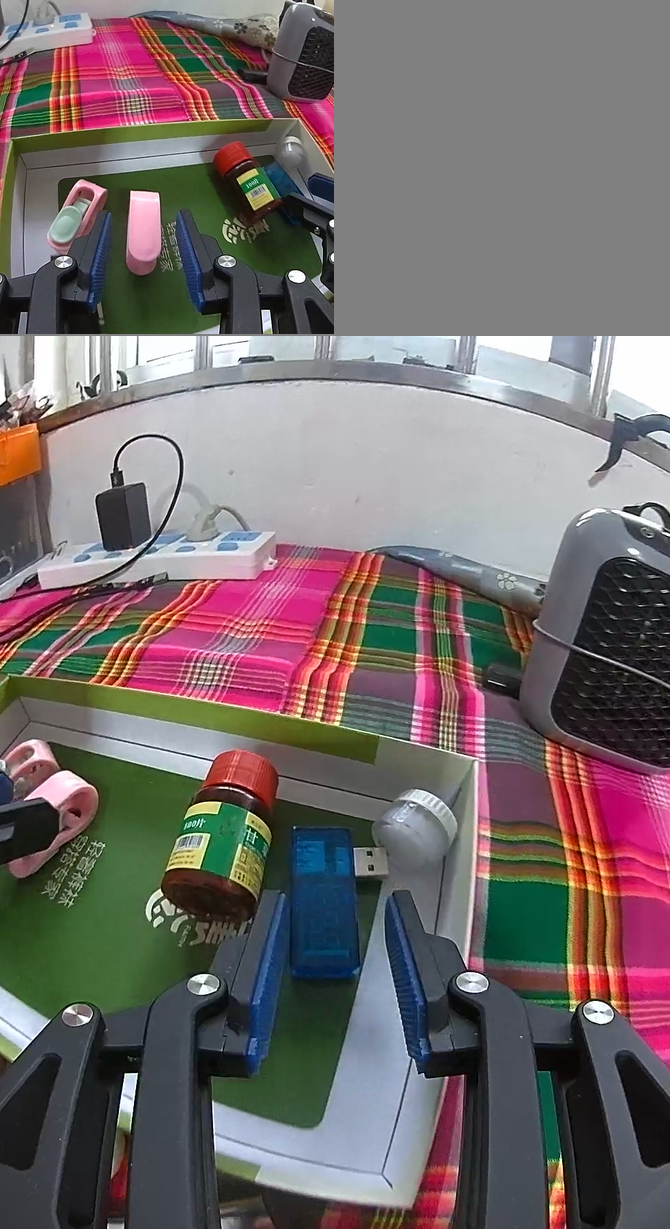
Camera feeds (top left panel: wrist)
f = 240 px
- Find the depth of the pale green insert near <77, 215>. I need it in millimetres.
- around 125 millimetres
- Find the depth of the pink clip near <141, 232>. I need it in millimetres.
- around 122 millimetres
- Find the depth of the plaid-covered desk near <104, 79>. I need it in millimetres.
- around 245 millimetres
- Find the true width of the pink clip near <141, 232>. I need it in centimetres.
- around 1.8 centimetres
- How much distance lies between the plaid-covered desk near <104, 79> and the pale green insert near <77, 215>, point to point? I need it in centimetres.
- around 16.7 centimetres
